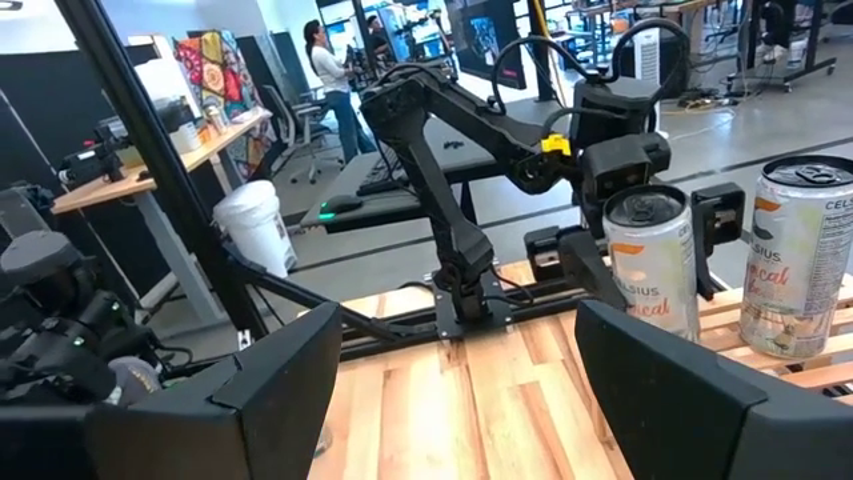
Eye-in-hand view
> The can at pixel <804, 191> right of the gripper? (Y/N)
Y
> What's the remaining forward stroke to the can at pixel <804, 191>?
7.3 inches
